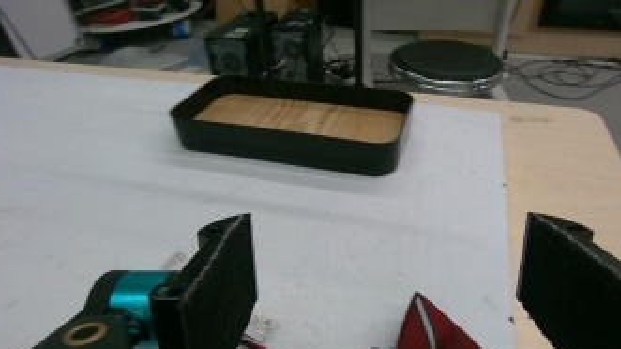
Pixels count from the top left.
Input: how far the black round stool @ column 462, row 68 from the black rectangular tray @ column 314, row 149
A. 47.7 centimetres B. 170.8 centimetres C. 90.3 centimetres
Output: C
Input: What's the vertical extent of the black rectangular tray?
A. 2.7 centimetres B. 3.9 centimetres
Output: A
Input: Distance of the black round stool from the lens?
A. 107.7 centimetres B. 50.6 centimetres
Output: A
